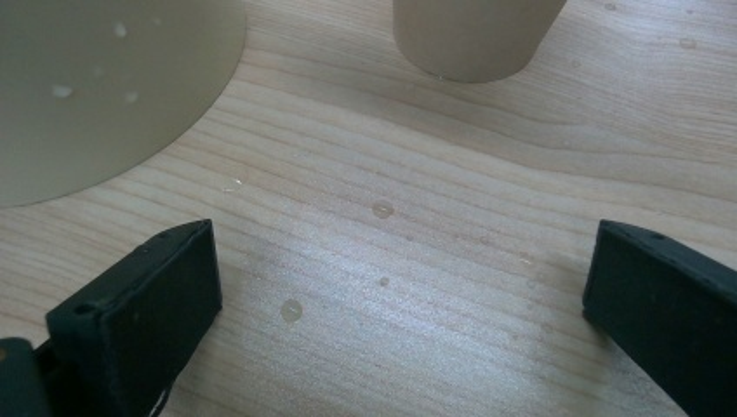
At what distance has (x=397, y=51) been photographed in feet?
0.452

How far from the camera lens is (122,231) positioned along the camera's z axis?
10.7cm

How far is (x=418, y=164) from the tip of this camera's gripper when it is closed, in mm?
21

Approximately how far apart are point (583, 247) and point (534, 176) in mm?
25

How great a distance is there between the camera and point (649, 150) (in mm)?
118

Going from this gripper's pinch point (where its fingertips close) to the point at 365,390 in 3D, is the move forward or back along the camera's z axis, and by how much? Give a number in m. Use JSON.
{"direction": "back", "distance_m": 0.023}

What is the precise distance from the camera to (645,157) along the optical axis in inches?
4.60

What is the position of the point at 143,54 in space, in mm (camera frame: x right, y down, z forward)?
(-57, -39, 96)

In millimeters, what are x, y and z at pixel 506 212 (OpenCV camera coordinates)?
(40, 1, 108)

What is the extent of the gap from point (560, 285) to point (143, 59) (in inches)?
4.86

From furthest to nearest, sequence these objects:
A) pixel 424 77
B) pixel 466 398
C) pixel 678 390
pixel 424 77 → pixel 466 398 → pixel 678 390

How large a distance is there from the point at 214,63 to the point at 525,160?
10.3 cm

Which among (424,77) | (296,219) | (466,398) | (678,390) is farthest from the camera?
(424,77)

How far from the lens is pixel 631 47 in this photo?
0.138m

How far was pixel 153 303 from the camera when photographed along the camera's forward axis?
0.061 meters

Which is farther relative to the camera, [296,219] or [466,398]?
[296,219]

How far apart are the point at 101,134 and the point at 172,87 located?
23mm

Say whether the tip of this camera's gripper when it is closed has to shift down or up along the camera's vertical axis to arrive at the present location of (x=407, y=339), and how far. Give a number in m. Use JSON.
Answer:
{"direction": "down", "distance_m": 0.026}

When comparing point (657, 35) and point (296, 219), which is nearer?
point (296, 219)

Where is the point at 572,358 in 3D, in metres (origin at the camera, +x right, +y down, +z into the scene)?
(0.050, 0.037, 0.091)

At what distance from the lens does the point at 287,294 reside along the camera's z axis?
0.324ft

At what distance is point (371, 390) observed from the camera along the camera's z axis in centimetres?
8.9

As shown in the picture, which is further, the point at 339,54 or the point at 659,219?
the point at 339,54

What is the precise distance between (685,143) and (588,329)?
0.073 meters

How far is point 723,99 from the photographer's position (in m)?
0.127

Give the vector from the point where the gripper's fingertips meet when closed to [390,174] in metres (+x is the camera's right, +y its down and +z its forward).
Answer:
(-0.002, -0.017, 0.002)

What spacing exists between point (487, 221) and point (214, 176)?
3.23 inches
